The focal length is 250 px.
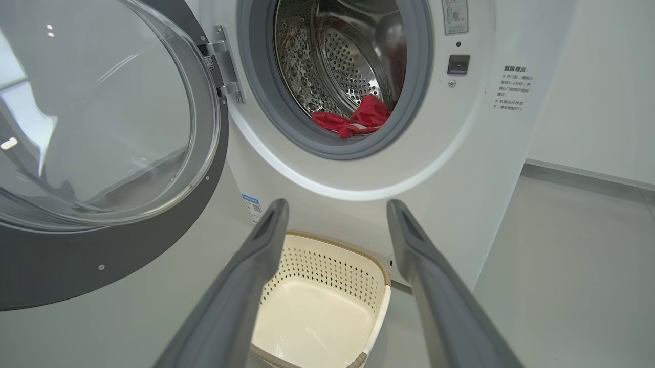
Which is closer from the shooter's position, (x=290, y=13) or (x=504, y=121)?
(x=504, y=121)

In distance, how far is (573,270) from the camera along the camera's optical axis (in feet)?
1.77

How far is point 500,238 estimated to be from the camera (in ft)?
2.07

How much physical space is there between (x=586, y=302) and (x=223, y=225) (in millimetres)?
895

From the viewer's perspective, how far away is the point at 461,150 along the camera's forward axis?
0.31 m

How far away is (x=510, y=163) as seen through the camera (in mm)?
288

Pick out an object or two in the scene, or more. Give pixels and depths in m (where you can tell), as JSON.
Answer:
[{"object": "basket", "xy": [323, 307], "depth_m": 0.520}, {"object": "clothes", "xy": [358, 117]}, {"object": "white wall", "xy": [588, 101], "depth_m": 0.617}]

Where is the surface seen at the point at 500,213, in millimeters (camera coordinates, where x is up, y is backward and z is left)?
(-42, -327, -230)

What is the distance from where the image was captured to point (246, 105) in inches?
19.20

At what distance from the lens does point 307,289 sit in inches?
21.88

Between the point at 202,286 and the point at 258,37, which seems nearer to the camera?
the point at 258,37

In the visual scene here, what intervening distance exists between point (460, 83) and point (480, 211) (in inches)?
6.82

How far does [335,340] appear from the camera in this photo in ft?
1.53

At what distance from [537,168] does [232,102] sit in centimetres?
98.1

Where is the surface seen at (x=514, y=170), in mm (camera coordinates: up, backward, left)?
(14, -290, -221)

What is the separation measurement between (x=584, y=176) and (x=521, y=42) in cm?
86.5

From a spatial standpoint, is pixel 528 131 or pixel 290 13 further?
pixel 290 13

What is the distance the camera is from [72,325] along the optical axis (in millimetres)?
528
